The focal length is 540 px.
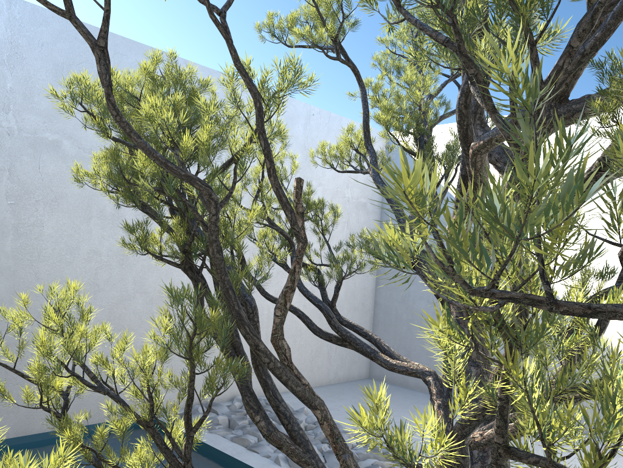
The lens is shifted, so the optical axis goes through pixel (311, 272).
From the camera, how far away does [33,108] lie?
3.42m

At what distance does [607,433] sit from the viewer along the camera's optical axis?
38 centimetres

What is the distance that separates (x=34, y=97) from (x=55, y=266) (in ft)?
3.55

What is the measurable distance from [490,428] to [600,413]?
3681 millimetres

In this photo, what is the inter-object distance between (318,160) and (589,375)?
4.78 meters

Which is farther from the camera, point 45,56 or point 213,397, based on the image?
point 45,56

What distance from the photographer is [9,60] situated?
330 cm

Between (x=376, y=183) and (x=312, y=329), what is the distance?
581mm

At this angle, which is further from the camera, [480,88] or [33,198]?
[33,198]

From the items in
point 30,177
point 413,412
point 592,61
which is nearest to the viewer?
point 592,61

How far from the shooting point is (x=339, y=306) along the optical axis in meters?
5.64

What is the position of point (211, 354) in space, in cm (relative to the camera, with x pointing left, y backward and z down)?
(84, -452, 69)

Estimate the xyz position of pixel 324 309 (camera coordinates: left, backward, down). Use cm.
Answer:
(-5, -189, 13)

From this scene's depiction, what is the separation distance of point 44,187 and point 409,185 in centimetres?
374

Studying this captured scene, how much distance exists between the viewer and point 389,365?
6.29 feet

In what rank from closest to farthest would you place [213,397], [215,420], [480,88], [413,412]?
[480,88]
[213,397]
[215,420]
[413,412]

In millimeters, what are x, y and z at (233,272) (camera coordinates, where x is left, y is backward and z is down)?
(183, -1258, -1)

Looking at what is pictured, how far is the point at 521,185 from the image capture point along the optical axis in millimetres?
380

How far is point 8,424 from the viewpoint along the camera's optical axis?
3.44 m

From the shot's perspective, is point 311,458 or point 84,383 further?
point 311,458

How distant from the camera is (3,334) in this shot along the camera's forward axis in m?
3.38

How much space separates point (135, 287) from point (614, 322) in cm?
378

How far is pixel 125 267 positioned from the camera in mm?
3927
